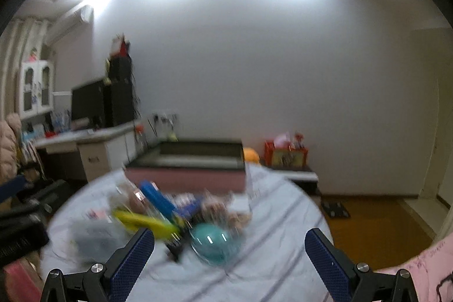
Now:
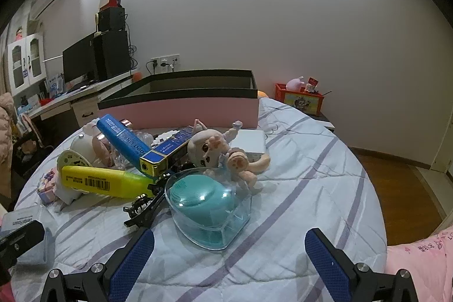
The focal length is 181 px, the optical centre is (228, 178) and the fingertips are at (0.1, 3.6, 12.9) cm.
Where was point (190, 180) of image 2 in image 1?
[205, 228]
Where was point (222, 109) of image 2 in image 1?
[220, 180]
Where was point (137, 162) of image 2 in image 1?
[169, 216]
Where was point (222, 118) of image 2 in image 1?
[220, 186]
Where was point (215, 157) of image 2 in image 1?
[218, 215]
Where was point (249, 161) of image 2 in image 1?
[239, 219]
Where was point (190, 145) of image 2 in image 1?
[203, 208]
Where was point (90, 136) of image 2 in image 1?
[126, 192]
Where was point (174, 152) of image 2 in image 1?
[193, 211]
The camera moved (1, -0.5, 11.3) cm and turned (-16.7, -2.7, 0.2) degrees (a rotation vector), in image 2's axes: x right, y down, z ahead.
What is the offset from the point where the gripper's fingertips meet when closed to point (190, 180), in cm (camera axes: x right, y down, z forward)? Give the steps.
Match in image 1: (205, 228)
Lens distortion: small
Without the rotation = (205, 228) rotated by (16.7, 2.7, -0.2) degrees = (214, 174)
Parallax in x = 214 - 190 = 24 px
Pixels from centre = 214 - 228 = -14 px
Depth = (focal length × move right - pixels from centre × move ahead) / parallax = (181 × 1 - (-14) × 11.3) / 24 = (181 - (-158.2)) / 24 = 339.2 / 24 = 14.1 cm
Right of the camera = (x - centre x) × depth / focal length = (190 - 228) × 14.1 / 181 = -3.0 cm
Down from the camera = (y - centre y) × depth / focal length = (180 - 178) × 14.1 / 181 = 0.2 cm
Offset = (right, down, depth) - fingertips = (-3.0, 0.2, 14.1) - (0.1, 3.6, 12.9) = (-3.1, -3.4, 1.2) cm
If I closed now, would that point be between the fingertips? no
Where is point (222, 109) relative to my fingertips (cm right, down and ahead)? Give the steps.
Match in image 1: (220, 180)
Lens distortion: too large to triangulate
Depth ≈ 23.9 cm
Right of the camera ≈ -0.7 cm
Down from the camera ≈ -9.6 cm
Offset = (right, down, depth) - fingertips = (-0.7, -9.6, 23.9) - (0.1, 3.6, 12.9) = (-0.8, -13.2, 11.0) cm
If I closed now, would that point be between the fingertips? no
